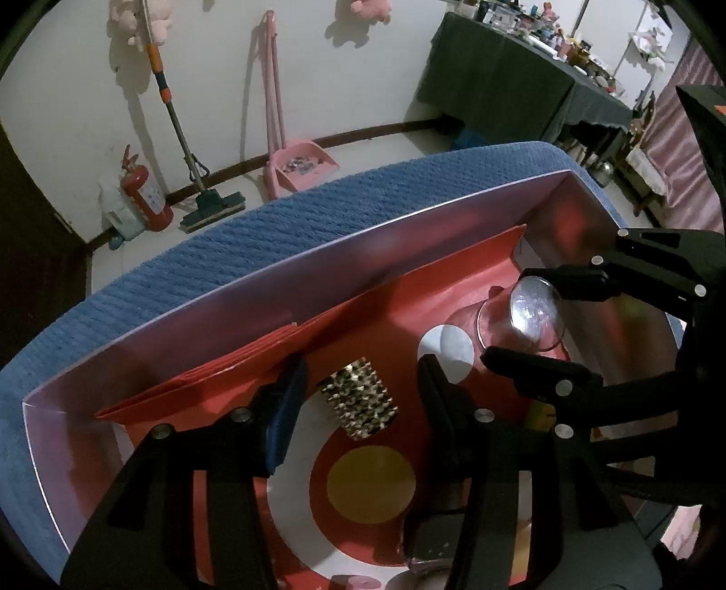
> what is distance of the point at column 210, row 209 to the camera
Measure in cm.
93.2 centimeters
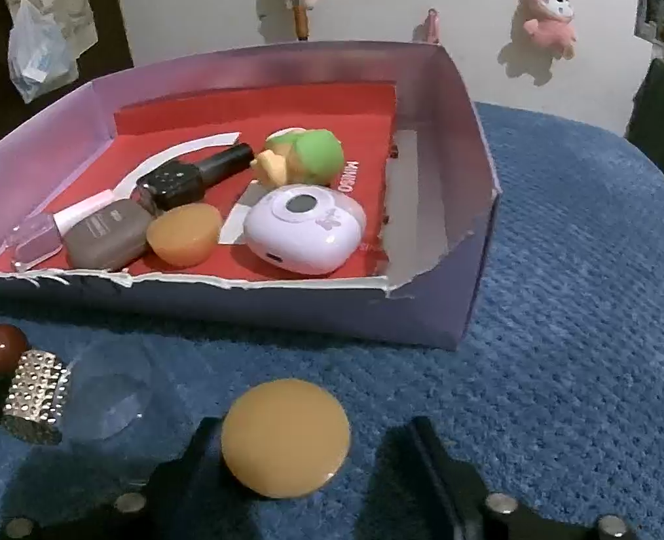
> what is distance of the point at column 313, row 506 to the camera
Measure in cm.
10.3 centimeters
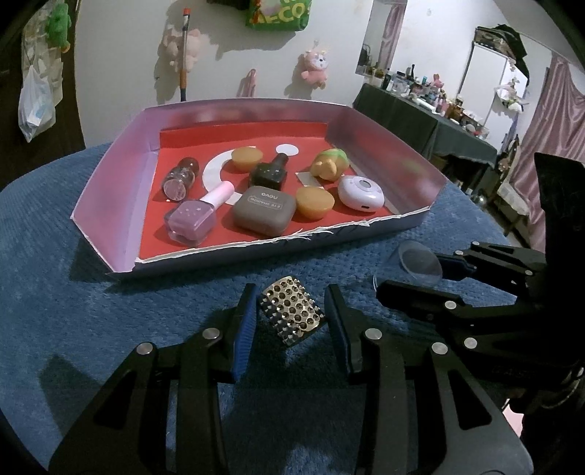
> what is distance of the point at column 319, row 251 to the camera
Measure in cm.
18.7 centimeters
